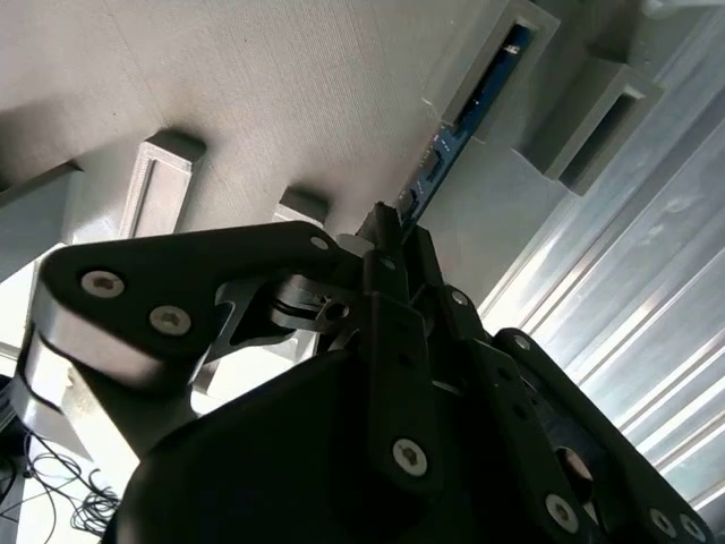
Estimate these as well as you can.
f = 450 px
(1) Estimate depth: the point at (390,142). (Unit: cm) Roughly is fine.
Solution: Depth: 15 cm.
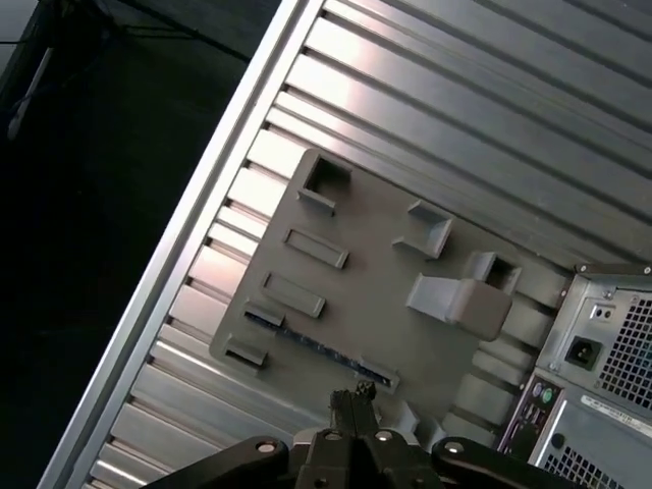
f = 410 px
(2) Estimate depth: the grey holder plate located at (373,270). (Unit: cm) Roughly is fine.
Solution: Depth: 36 cm.
